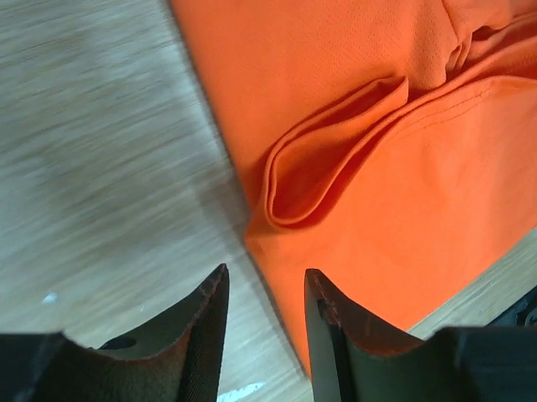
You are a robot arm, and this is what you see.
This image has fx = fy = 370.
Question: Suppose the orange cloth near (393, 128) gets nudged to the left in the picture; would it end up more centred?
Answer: yes

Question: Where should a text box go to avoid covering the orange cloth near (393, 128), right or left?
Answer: left

